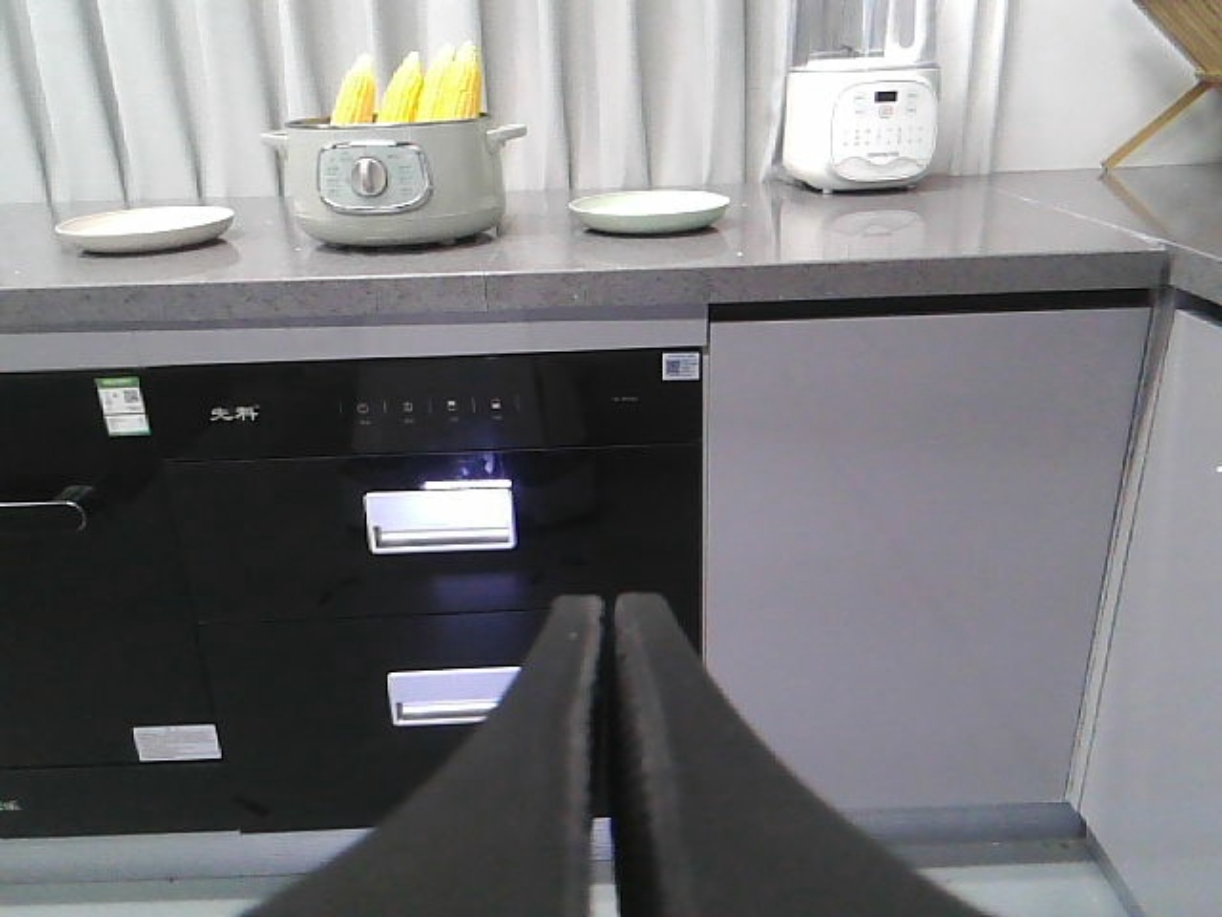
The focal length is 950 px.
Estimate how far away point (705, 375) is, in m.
1.018
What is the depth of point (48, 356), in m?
0.997
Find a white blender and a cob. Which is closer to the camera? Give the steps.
White blender: at (863, 94), depth ≈ 131.0 cm
Cob: at (354, 104), depth ≈ 114.9 cm
Comparison: 114.9 < 131.0
Closer: cob
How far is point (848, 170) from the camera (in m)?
1.350
